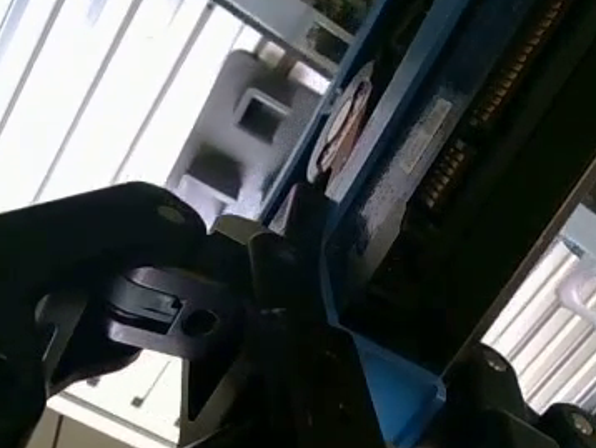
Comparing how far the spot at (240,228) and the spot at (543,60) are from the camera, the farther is the spot at (240,228).
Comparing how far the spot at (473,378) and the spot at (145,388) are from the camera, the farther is the spot at (145,388).
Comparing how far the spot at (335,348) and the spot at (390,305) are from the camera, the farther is the spot at (390,305).
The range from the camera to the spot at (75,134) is 462 mm.
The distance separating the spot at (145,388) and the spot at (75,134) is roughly 207 mm.
